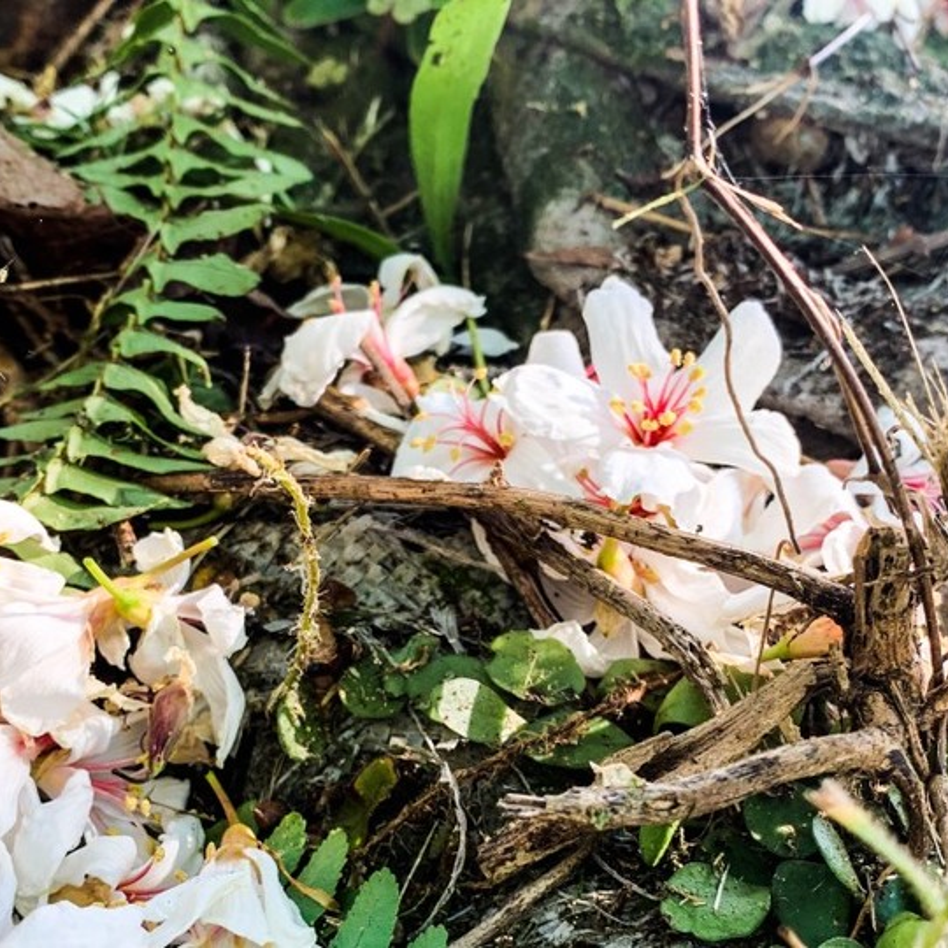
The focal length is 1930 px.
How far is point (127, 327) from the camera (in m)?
0.420
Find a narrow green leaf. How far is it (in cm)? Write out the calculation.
Pixel: (232, 188)
Opposite edges: (164, 195), (301, 179)
Span in the image = √((301 - 164)² + (195 - 179)²) = 138 px
Physical span ≈ 3.1 cm
Depth = focal length × physical span / span in the image = 1930 × 3.1 / 138 = 43.4 cm
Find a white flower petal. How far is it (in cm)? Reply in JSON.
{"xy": [79, 927], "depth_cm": 32.0}
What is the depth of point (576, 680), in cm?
36.0
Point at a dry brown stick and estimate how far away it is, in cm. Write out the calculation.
Pixel: (553, 513)
Opposite edges: (148, 481), (848, 592)
Span in the image = √((848 - 148)² + (592 - 481)²) = 709 px
Physical span ≈ 13.3 cm
Depth = focal length × physical span / span in the image = 1930 × 13.3 / 709 = 36.2 cm
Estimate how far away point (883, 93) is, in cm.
46.9
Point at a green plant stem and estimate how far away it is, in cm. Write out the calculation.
Pixel: (309, 567)
Opposite edges: (276, 457), (299, 683)
Span in the image = √((299 - 276)² + (683 - 457)²) = 227 px
Physical span ≈ 4.2 cm
Depth = focal length × physical span / span in the image = 1930 × 4.2 / 227 = 35.7 cm
